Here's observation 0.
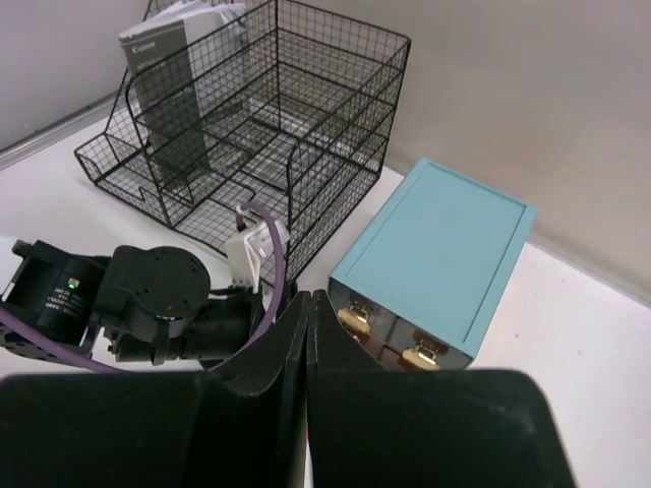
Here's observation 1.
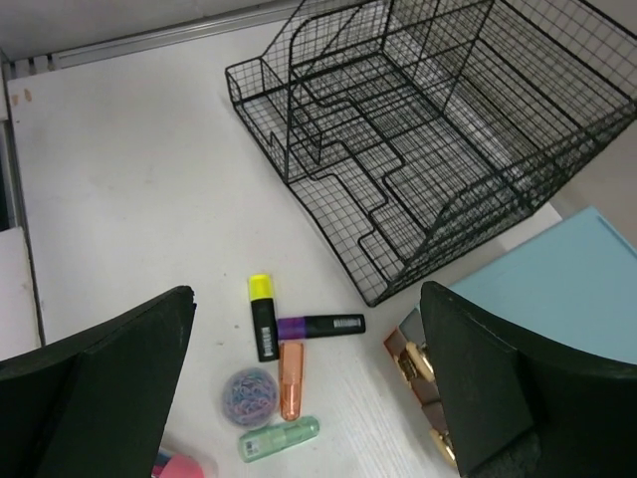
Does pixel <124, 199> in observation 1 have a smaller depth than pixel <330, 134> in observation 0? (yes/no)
yes
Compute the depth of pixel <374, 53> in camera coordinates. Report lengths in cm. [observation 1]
about 71.5cm
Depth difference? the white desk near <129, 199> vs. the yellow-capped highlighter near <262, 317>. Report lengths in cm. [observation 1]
about 7.8cm
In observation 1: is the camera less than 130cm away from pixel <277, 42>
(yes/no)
yes
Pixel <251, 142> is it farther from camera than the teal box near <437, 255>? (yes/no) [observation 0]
yes
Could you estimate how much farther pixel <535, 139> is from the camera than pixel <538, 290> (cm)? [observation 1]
about 22.5cm
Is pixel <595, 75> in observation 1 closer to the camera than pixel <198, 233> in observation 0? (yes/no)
yes
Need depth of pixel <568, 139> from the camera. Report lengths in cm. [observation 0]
about 52.2cm
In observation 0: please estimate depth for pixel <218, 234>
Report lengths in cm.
about 61.6cm
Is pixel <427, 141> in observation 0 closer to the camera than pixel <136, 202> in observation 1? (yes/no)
no
